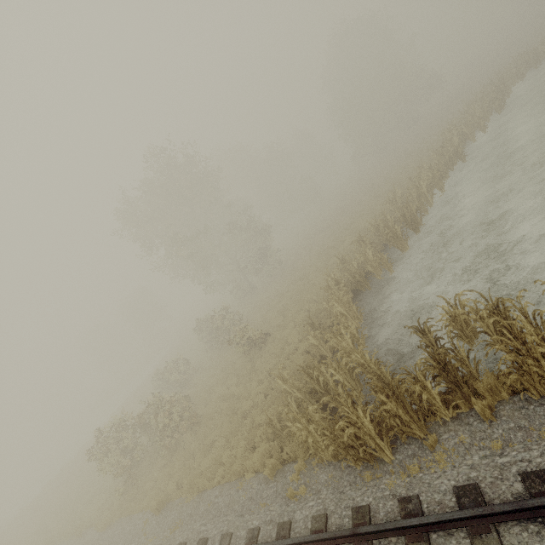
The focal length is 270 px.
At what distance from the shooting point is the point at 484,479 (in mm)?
4562

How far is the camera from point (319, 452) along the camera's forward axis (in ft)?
23.7

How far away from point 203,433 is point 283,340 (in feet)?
19.7

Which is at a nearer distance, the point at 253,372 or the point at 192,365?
the point at 253,372

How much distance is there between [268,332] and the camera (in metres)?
18.3

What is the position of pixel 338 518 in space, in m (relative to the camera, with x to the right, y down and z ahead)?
(1.38, 5.13, 5.70)

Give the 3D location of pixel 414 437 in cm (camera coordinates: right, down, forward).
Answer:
(306, 356, 589)

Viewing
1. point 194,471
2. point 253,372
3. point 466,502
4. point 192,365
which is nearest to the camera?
point 466,502

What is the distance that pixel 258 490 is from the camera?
800 centimetres

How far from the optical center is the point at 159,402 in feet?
54.0

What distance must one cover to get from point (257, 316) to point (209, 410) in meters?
8.91

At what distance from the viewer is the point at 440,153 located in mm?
19141

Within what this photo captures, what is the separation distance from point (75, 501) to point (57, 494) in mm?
8740

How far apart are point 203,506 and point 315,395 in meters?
5.15

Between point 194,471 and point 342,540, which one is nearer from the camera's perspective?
point 342,540

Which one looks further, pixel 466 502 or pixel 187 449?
pixel 187 449

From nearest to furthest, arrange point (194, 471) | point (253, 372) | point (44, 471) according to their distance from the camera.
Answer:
point (194, 471) → point (253, 372) → point (44, 471)

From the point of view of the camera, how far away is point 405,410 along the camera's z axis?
231 inches
